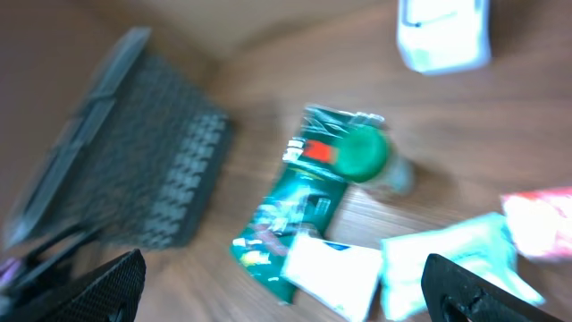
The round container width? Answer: 60 mm
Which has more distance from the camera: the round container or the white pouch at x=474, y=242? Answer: the round container
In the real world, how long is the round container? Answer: 110 mm
